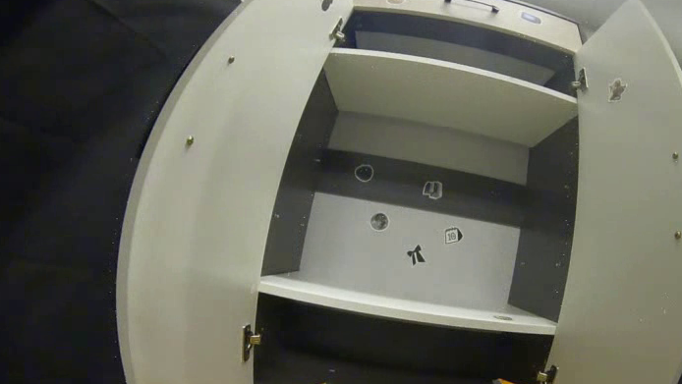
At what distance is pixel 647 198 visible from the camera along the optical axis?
0.225 metres

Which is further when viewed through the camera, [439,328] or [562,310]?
[439,328]

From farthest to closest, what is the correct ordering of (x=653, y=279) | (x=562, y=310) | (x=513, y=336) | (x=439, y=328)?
1. (x=439, y=328)
2. (x=513, y=336)
3. (x=562, y=310)
4. (x=653, y=279)

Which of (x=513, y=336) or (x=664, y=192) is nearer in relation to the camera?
(x=664, y=192)

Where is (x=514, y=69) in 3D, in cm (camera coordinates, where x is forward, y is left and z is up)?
(58.8, -36.2, 33.9)

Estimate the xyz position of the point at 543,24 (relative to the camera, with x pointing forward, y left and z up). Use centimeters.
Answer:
(47.6, -38.0, 43.9)

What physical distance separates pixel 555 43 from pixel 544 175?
32.5 centimetres

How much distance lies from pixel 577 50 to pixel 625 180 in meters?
0.380

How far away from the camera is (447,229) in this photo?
2.052 ft

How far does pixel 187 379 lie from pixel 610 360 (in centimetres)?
45.1

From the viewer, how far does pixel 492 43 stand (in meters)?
0.539

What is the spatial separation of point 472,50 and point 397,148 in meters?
0.306

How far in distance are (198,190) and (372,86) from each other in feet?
1.456

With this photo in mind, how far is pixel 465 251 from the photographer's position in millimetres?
610

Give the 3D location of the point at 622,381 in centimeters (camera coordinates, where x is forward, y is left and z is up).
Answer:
(16.3, -28.1, -21.2)

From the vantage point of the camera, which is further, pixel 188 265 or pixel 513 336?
pixel 513 336

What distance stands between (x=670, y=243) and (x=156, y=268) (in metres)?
0.461

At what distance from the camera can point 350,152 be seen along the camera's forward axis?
2.274ft

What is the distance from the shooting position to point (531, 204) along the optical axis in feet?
1.852

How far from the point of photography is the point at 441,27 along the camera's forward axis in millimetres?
548

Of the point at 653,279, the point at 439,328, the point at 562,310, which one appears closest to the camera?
the point at 653,279

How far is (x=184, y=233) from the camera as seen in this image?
0.800 feet

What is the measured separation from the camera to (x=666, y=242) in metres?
0.179
